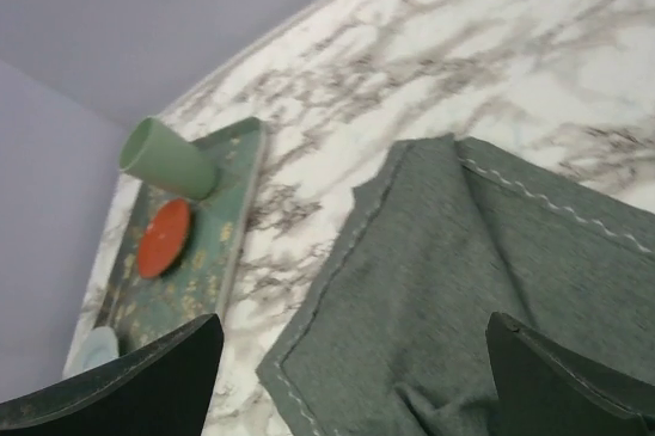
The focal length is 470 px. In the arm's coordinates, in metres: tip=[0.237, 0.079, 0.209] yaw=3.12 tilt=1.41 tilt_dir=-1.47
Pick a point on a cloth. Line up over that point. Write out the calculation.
Cloth: at (461, 232)
Where the gripper would land: (554, 415)
Offset right in the picture ~ -0.034 m
Offset up in the picture ~ 0.132 m
Picture right, in the arm's axes = (cos(yaw), sin(yaw)) = (cos(3.12), sin(3.12)) = (-1.000, 0.022)
Picture up, in the arm's axes = (-sin(yaw), cos(yaw)) = (-0.022, -1.000)
Move = offset right * picture right + offset up * picture up = -0.034 * (-1.000, 0.022) + 0.132 * (-0.022, -1.000) = (0.031, -0.133) m
New position = tip + move = (0.237, 0.079) + (0.031, -0.133) = (0.268, -0.054) m
Length of the move = sqrt(0.031**2 + (-0.133)**2) = 0.137 m
Already lined up (within 0.02 m)? 0.137 >= 0.02, so no
